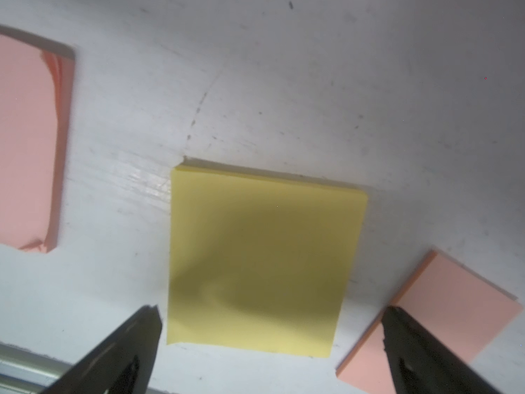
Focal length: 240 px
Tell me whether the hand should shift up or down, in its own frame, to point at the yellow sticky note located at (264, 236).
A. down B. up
B
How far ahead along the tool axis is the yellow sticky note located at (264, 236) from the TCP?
1.6 cm
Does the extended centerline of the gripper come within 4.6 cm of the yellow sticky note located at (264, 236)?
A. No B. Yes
B
